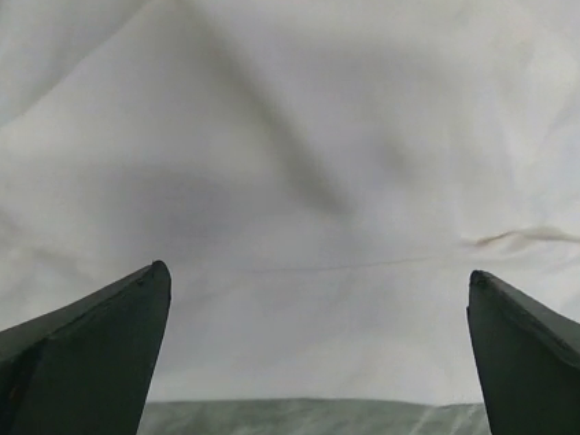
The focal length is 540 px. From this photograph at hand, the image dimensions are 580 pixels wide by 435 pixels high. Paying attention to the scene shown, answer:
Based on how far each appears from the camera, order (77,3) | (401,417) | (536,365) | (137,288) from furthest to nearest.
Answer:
(401,417) → (77,3) → (137,288) → (536,365)

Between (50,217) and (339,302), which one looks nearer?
(50,217)

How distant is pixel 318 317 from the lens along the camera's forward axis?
24.6cm

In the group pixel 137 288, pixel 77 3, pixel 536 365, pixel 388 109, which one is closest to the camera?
pixel 536 365

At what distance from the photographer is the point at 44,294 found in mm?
203

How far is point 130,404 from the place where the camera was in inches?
4.99

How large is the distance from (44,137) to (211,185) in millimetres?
58

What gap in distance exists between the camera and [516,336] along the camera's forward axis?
0.105 m

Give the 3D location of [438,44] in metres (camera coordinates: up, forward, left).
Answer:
(0.071, 0.216, -0.061)

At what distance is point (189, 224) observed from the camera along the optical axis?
8.31 inches

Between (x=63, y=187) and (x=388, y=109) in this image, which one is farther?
(x=388, y=109)

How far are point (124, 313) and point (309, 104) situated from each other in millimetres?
117

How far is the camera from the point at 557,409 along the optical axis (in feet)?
0.279

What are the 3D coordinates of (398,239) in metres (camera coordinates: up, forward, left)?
(-0.010, 0.245, -0.050)

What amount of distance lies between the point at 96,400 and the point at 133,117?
109mm

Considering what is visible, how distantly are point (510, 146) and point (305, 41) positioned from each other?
0.371 ft

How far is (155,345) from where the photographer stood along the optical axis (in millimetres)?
144

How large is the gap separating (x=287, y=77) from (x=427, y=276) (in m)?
0.120

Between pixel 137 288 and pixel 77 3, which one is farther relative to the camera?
pixel 77 3

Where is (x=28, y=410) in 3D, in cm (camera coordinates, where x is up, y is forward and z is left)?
(-3.0, 8.7, 4.1)

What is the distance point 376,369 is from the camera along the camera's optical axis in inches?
10.60

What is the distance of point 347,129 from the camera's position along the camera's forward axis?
0.218 metres

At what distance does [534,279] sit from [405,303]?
81mm
